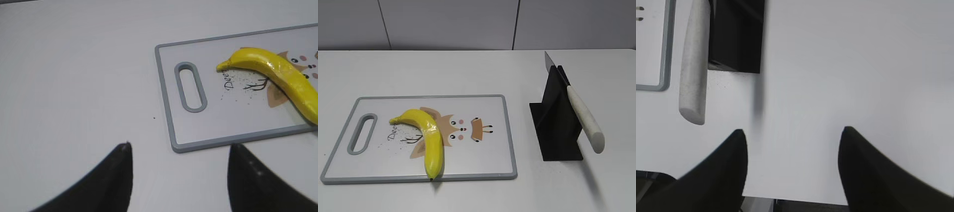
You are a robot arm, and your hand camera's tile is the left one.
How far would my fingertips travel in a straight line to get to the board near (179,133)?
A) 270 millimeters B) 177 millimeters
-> A
